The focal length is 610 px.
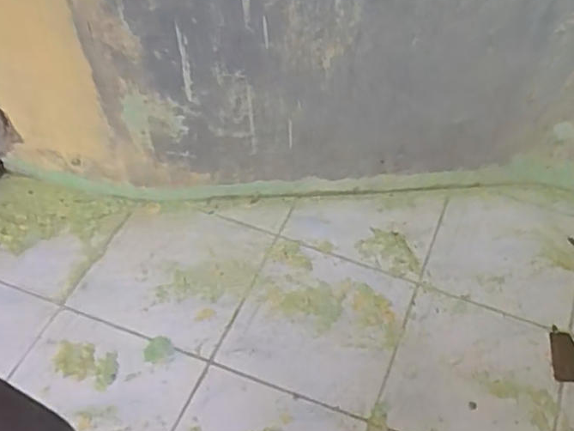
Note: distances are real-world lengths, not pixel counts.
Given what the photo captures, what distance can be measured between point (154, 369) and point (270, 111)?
51.2 cm

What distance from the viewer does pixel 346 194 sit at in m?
1.333

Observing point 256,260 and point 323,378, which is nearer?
point 323,378

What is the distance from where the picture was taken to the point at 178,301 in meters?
1.167

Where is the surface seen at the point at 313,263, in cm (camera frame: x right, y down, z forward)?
(5.4, 9.7, 123.5)

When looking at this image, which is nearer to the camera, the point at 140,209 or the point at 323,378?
the point at 323,378

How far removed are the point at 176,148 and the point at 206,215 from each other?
0.160 metres

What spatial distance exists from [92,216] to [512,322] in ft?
2.859

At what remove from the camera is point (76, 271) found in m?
1.230

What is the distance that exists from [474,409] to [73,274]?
793mm

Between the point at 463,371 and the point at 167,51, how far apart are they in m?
0.756

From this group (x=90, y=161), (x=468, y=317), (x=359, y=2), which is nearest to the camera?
(x=359, y=2)

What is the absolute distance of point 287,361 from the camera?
3.600 feet

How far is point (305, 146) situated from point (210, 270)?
0.309 m

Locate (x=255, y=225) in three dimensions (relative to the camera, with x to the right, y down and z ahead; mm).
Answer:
(-65, 21, 1288)

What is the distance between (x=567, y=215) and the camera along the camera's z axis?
1324 millimetres

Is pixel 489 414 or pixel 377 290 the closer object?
pixel 489 414

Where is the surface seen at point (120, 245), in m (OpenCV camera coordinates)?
(-0.330, 0.062, 1.257)

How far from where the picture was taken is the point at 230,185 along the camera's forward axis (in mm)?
1306

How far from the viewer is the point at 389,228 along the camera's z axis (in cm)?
128.3

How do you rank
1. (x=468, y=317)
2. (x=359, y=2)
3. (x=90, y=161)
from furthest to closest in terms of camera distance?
1. (x=90, y=161)
2. (x=468, y=317)
3. (x=359, y=2)

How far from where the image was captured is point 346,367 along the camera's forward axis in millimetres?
1077

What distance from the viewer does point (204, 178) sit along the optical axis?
50.80 inches
